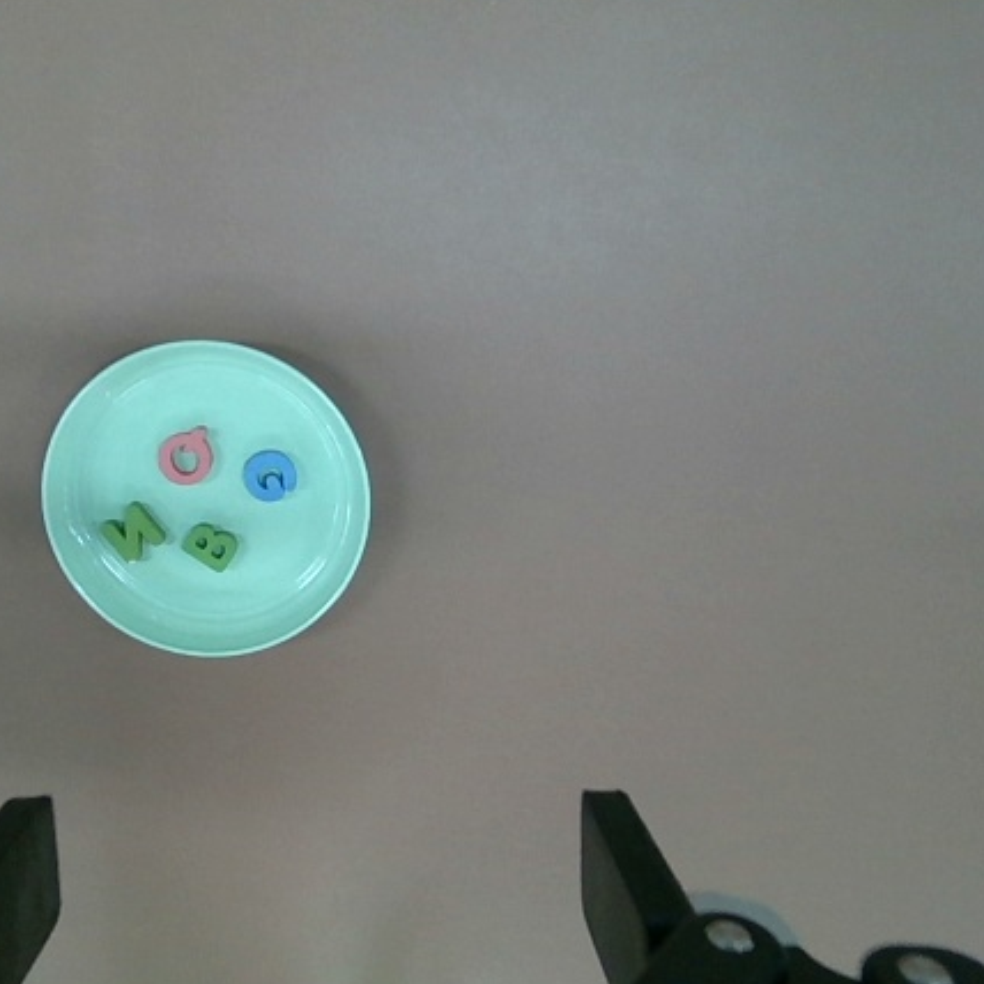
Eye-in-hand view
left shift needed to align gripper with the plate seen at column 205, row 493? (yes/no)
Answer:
yes
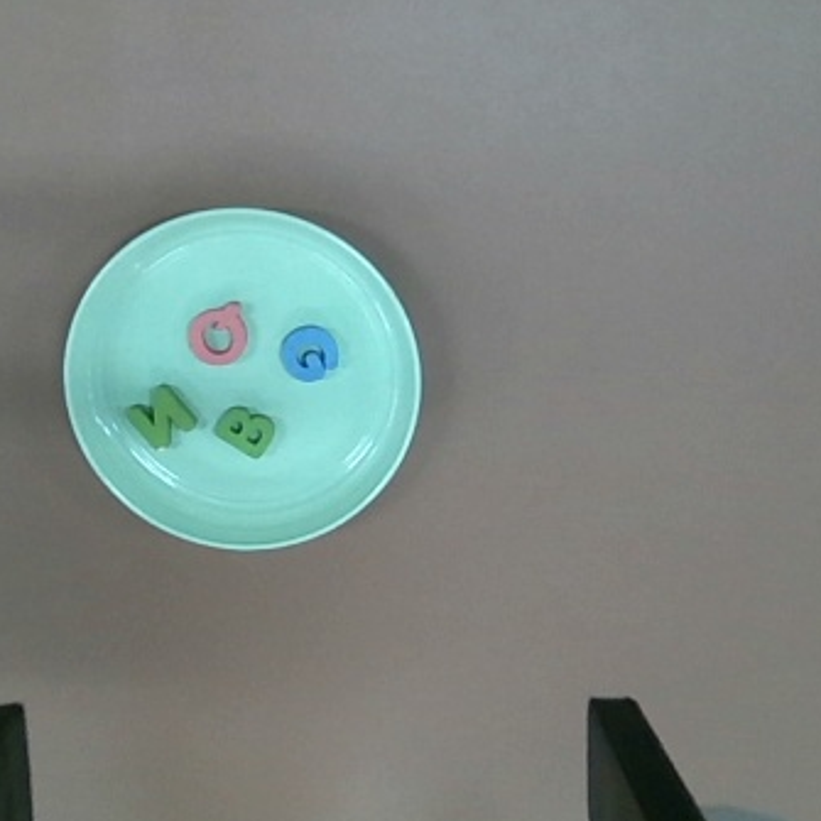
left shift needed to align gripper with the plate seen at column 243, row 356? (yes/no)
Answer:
yes
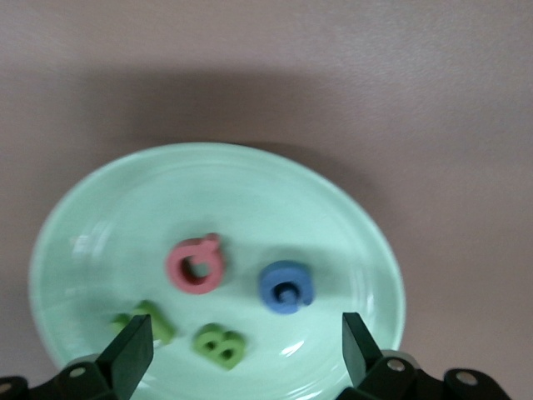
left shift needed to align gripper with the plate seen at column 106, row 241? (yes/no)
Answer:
yes
